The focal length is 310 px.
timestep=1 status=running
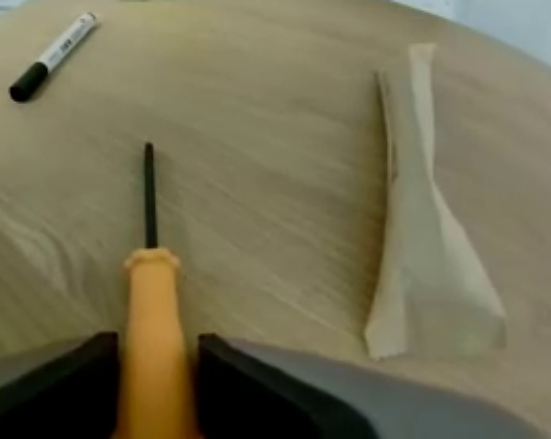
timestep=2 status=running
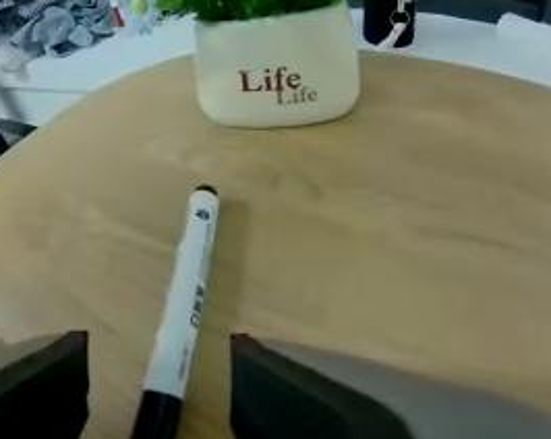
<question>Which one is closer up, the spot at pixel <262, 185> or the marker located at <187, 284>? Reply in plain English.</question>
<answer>Looks like the marker located at <187, 284>.</answer>
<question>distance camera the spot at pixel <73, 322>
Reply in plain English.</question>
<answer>12.8 centimetres from the camera.</answer>
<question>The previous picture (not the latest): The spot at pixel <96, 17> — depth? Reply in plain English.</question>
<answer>Approximately 26.5 centimetres.</answer>
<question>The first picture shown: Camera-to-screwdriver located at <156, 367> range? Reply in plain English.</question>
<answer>Close to 9.6 centimetres.</answer>
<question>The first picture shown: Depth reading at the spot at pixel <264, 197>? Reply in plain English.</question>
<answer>Somewhere near 15.4 centimetres.</answer>
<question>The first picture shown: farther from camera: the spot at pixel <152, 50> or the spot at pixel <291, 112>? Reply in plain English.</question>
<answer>It would be the spot at pixel <152, 50>.</answer>
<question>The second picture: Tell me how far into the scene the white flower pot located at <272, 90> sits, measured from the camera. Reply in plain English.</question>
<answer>Estimated at 20.1 centimetres.</answer>
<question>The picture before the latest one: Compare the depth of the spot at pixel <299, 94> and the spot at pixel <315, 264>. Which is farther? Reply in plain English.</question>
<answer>The spot at pixel <299, 94> is deeper.</answer>
